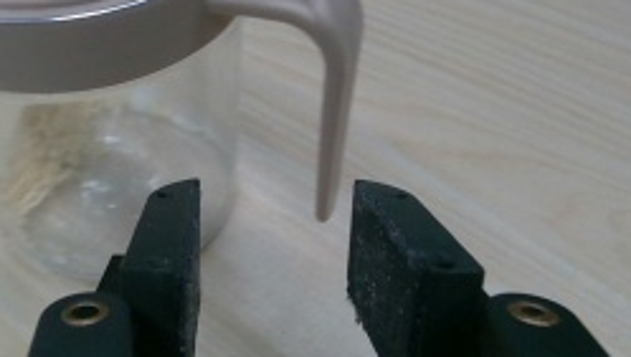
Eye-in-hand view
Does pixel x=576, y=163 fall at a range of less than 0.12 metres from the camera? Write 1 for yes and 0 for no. 0
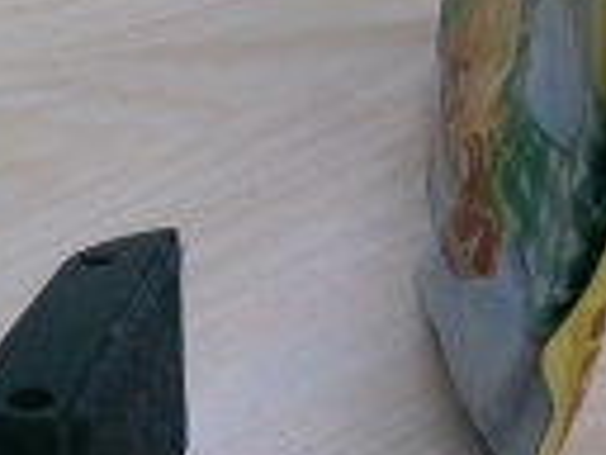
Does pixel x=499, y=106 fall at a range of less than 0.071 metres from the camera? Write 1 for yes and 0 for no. 0
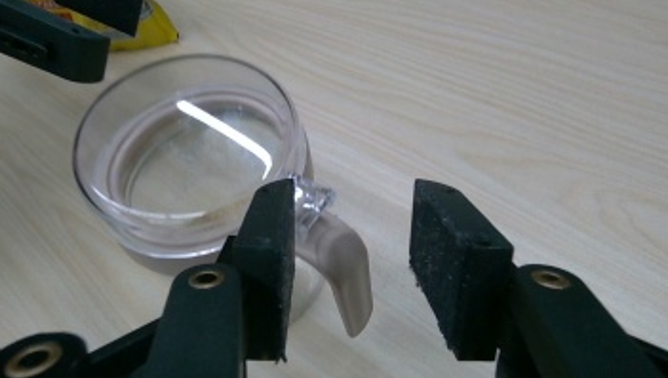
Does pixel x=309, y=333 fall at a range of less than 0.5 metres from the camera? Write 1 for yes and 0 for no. 1
